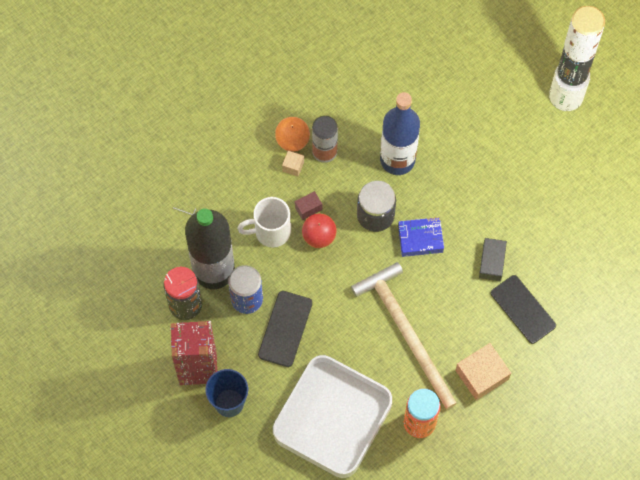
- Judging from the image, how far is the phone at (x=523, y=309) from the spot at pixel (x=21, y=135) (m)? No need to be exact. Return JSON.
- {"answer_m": 1.1}
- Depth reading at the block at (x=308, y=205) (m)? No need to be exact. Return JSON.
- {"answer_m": 3.7}
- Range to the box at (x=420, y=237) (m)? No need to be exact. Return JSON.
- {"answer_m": 3.7}
